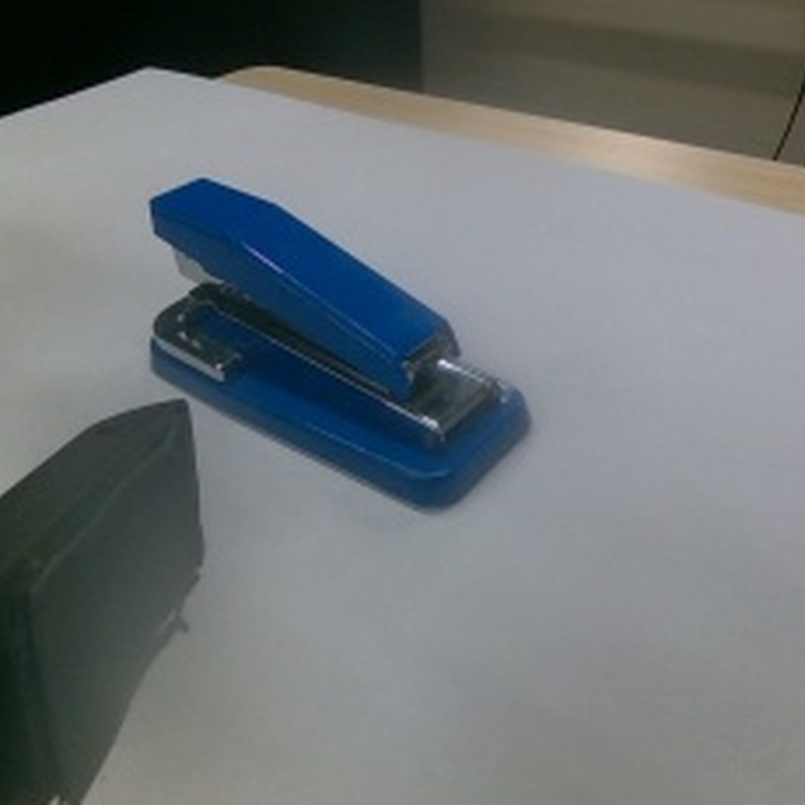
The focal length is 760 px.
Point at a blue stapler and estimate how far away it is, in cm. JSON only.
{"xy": [295, 341], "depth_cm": 23.1}
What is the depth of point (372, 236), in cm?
33.4
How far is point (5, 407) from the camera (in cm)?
25.4
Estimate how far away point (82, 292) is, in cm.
31.3
